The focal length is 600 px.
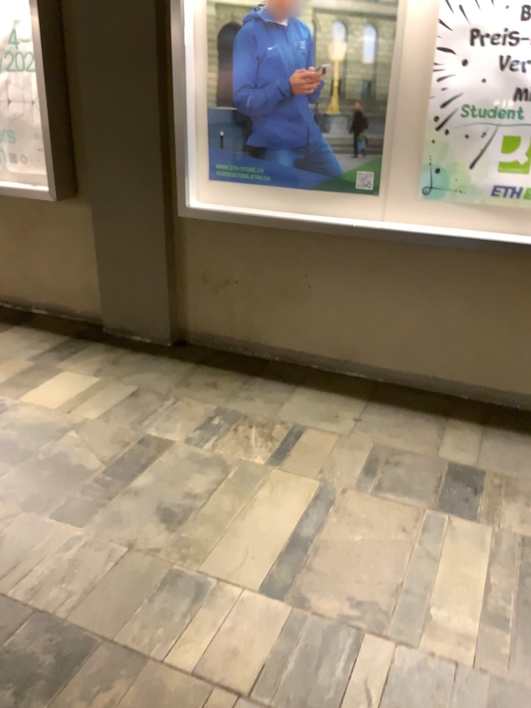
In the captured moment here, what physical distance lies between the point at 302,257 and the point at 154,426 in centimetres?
108

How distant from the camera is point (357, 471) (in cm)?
225

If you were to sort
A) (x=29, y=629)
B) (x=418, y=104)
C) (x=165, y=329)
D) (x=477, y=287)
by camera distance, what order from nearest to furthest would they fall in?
1. (x=29, y=629)
2. (x=418, y=104)
3. (x=477, y=287)
4. (x=165, y=329)

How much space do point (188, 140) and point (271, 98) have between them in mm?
470

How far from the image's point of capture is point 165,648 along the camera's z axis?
1527mm

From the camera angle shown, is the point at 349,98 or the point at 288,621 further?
the point at 349,98

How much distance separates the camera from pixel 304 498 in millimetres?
2101

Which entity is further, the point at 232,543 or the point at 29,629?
the point at 232,543

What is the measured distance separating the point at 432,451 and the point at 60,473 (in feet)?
4.70

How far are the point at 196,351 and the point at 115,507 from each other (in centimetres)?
134

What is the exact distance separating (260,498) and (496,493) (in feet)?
2.77

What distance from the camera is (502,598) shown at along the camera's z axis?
1.70 meters

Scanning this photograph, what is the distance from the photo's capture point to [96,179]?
3097mm

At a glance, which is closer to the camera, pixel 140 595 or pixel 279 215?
pixel 140 595

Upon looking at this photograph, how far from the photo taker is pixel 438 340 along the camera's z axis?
109 inches

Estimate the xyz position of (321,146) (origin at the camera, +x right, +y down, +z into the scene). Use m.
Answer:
(0.25, -0.91, 2.61)

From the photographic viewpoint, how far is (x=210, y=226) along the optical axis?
302cm

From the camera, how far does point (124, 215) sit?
3107 mm

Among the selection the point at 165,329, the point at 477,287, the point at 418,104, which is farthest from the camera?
the point at 165,329

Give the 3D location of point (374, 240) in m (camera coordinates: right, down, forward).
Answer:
(0.50, -0.52, 2.72)

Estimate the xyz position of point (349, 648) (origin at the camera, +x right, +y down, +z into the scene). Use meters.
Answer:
(0.21, 0.76, 1.54)

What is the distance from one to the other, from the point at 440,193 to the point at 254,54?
1006 millimetres

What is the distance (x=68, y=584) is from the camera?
1714mm
